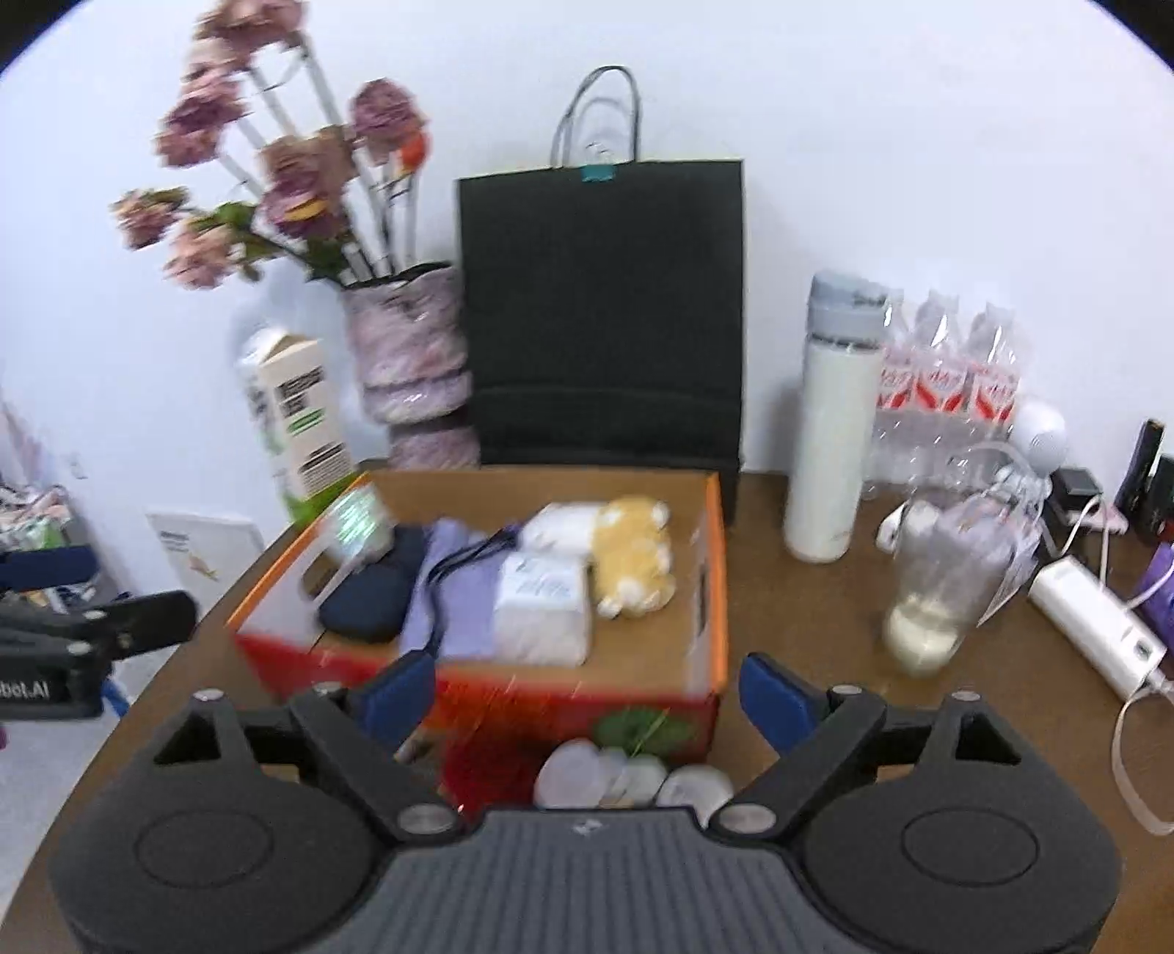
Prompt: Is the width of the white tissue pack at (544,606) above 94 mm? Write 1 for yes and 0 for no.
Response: 0

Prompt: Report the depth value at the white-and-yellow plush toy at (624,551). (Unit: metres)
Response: ~0.389 m

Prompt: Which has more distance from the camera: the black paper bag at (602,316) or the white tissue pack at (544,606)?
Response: the black paper bag

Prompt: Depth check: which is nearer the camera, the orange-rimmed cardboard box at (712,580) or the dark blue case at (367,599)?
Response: the orange-rimmed cardboard box

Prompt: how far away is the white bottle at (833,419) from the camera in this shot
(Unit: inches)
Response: ~14.7 in

